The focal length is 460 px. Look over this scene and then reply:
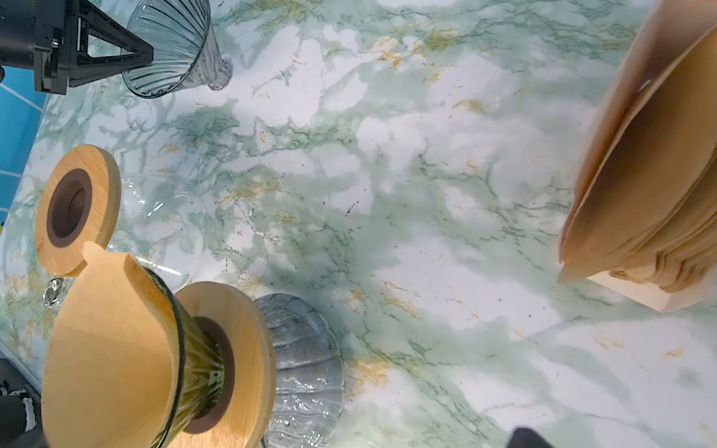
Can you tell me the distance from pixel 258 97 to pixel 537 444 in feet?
1.280

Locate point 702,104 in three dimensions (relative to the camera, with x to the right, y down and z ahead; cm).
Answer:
(12.4, -4.3, 19.4)

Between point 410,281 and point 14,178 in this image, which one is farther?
point 14,178

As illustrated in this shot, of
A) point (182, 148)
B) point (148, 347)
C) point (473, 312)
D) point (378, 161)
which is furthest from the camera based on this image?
point (182, 148)

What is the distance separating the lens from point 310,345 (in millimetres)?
313

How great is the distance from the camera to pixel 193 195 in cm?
44.2

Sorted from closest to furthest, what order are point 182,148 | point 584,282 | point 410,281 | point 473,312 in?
point 584,282
point 473,312
point 410,281
point 182,148

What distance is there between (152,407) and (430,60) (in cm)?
29.2

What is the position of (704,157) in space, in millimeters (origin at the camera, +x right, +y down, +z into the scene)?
(129, -25, 202)

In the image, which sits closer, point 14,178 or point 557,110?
point 557,110

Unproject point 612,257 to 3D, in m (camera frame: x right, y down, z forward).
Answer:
(0.117, 0.014, 0.248)

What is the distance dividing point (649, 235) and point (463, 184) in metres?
0.117

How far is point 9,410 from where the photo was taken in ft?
1.490

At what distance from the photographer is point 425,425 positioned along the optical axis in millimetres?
312

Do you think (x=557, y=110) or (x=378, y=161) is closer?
(x=557, y=110)

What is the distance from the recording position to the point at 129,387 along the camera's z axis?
0.242m

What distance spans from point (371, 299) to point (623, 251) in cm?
15.6

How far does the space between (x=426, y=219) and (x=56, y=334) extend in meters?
0.242

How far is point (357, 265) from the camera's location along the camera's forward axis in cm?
35.2

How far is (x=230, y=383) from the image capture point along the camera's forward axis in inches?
9.82

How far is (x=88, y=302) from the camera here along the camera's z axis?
0.230 meters

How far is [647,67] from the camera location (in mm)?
202

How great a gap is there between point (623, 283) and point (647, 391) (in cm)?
5.1
